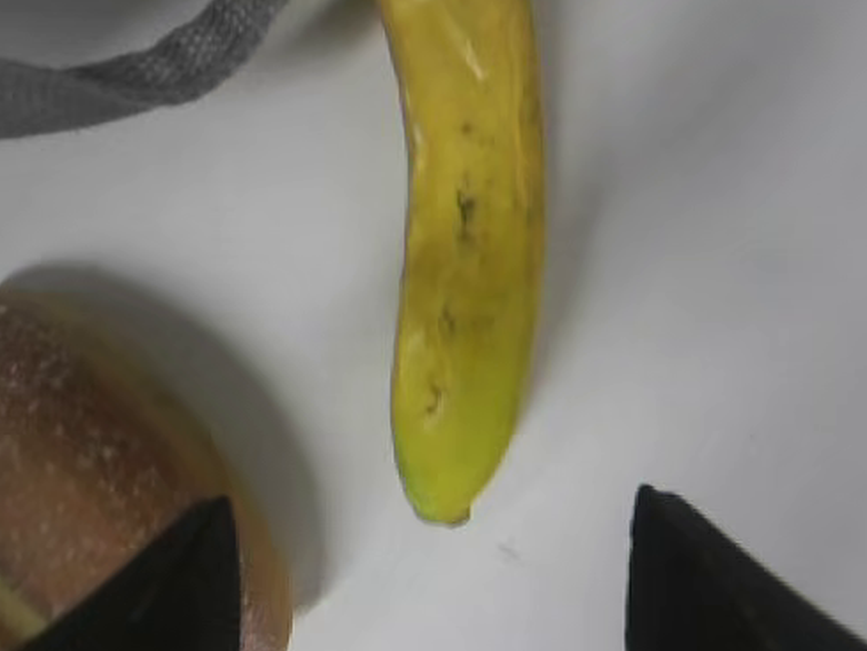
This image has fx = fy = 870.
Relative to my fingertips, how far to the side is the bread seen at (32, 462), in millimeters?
Approximately 83 millimeters to the left.

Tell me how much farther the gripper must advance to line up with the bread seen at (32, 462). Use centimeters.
About 6.2 centimeters along the axis.

